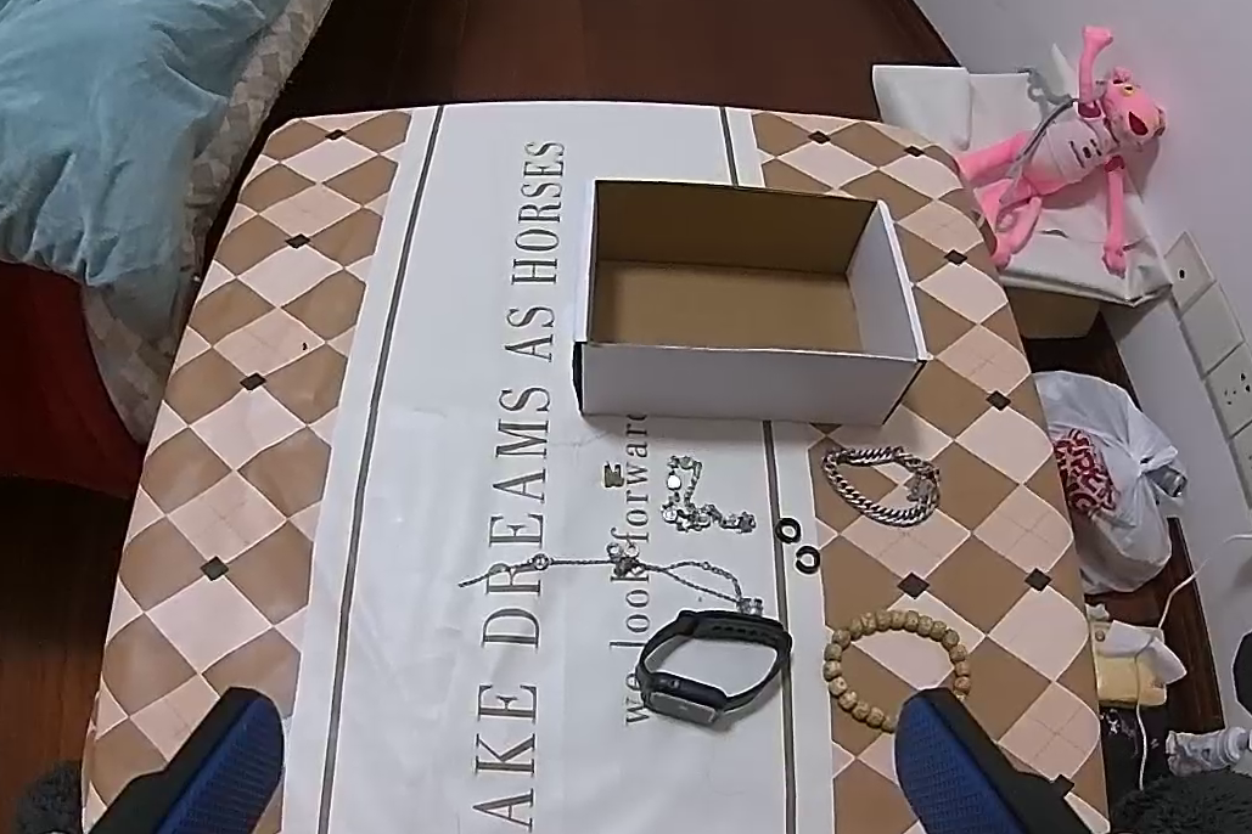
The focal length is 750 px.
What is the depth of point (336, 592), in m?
0.374
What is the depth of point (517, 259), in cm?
47.1
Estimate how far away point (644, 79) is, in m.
1.239
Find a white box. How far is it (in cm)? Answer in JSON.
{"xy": [723, 299], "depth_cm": 45.4}
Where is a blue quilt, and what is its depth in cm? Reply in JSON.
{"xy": [20, 58], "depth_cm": 37.4}
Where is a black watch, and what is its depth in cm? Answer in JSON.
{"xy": [689, 700], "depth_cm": 32.2}
